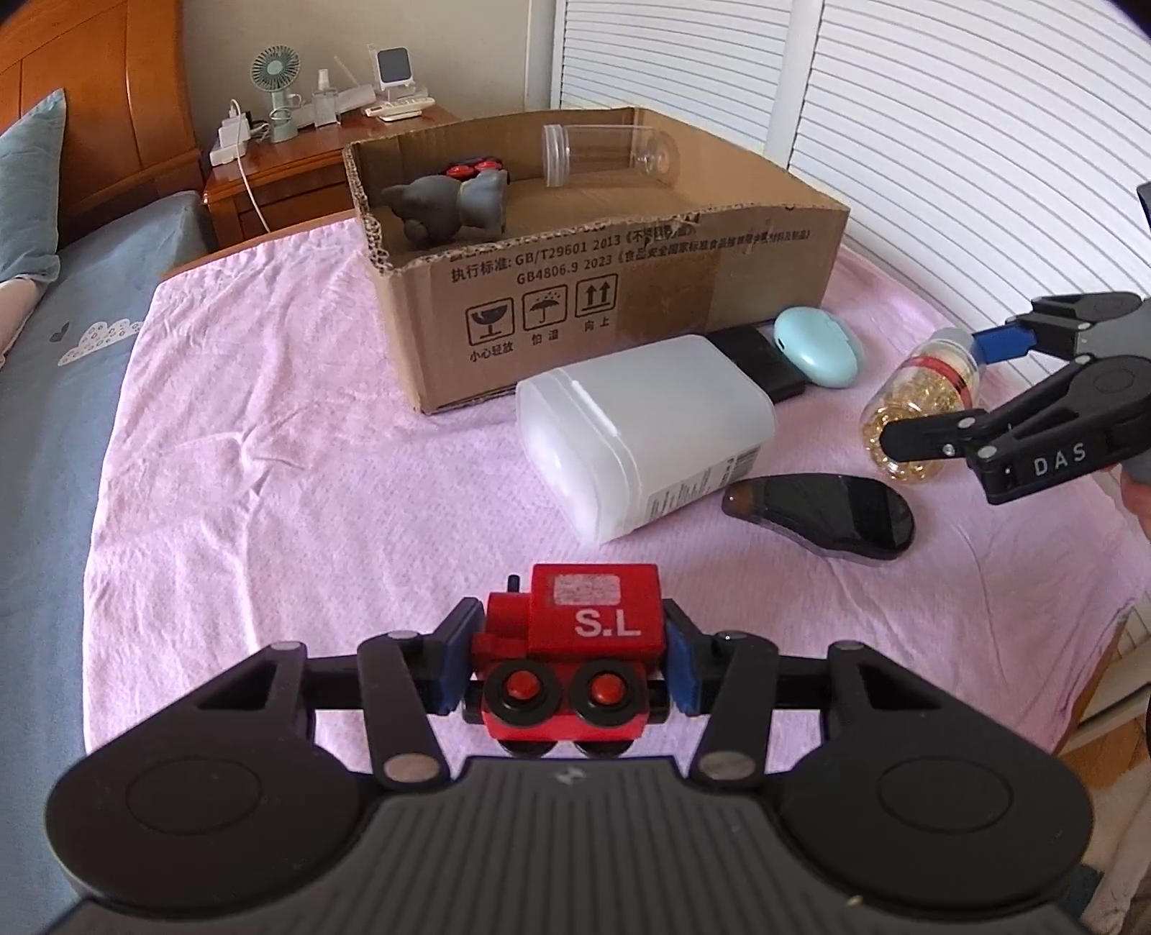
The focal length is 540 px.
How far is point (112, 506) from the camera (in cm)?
18.9
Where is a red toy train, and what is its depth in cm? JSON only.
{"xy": [565, 657], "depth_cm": 11.7}
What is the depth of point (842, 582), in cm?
18.7
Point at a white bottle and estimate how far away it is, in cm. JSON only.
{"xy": [325, 98], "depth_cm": 76.2}
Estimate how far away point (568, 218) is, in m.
0.337
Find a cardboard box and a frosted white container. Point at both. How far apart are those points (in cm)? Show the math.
Cardboard box: pixel (621, 261), depth ≈ 21.0 cm
Frosted white container: pixel (637, 433), depth ≈ 17.4 cm
Offset in the image plane ≈ 7.6 cm
Depth offset = 21.0 − 17.4 = 3.6 cm
Total distance = √(offset in the image plane² + depth offset²) = √(7.6² + 3.6²) = 8.4 cm
